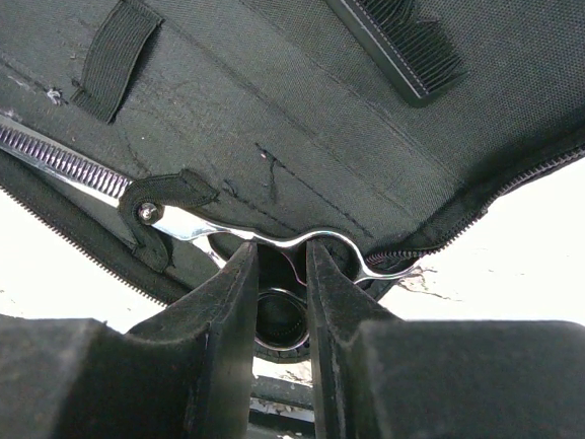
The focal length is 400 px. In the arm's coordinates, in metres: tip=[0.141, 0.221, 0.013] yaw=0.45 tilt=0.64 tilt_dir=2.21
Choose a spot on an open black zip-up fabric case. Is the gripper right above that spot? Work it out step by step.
Open black zip-up fabric case: pixel (275, 104)
Where the gripper would land: (281, 250)
Error right in the picture ≈ -0.001 m
Error up in the picture ≈ 0.053 m
Picture right, in the arm's axes = (cos(yaw), sin(yaw)) = (cos(0.45), sin(0.45)) = (0.900, 0.435)
Picture up, in the arm's axes = (-sin(yaw), cos(yaw)) = (-0.435, 0.900)
Move = error right × picture right + error up × picture up = -0.001 × (0.900, 0.435) + 0.053 × (-0.435, 0.900) = (-0.024, 0.047) m
Target = tip + move = (0.141, 0.221) + (-0.024, 0.047) = (0.117, 0.268) m
Distance to move = √((-0.024)² + 0.047²) = 0.053 m
Lined up (within 0.02 m)? 0.053 ≥ 0.02, so no
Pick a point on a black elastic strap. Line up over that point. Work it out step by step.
Black elastic strap: pixel (168, 194)
Where the gripper would land: (281, 250)
Error right in the picture ≈ -0.042 m
Error up in the picture ≈ 0.020 m
Picture right, in the arm's axes = (cos(yaw), sin(yaw)) = (cos(0.45), sin(0.45)) = (0.900, 0.435)
Picture up, in the arm's axes = (-sin(yaw), cos(yaw)) = (-0.435, 0.900)
Move = error right × picture right + error up × picture up = -0.042 × (0.900, 0.435) + 0.020 × (-0.435, 0.900) = (-0.046, 0.000) m
Target = tip + move = (0.141, 0.221) + (-0.046, 0.000) = (0.095, 0.221) m
Distance to move = √((-0.046)² + 0.000²) = 0.046 m
Lined up before moving (within 0.02 m)? 0.046 ≥ 0.02, so no
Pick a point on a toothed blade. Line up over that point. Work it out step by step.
Toothed blade: pixel (57, 157)
Where the gripper would land: (281, 250)
Error right in the picture ≈ -0.085 m
Error up in the picture ≈ 0.034 m
Picture right, in the arm's axes = (cos(yaw), sin(yaw)) = (cos(0.45), sin(0.45)) = (0.900, 0.435)
Picture up, in the arm's axes = (-sin(yaw), cos(yaw)) = (-0.435, 0.900)
Move = error right × picture right + error up × picture up = -0.085 × (0.900, 0.435) + 0.034 × (-0.435, 0.900) = (-0.091, -0.006) m
Target = tip + move = (0.141, 0.221) + (-0.091, -0.006) = (0.050, 0.215) m
Distance to move = √((-0.091)² + (-0.006)²) = 0.091 m
Lined up before moving (within 0.02 m)? 0.091 ≥ 0.02, so no
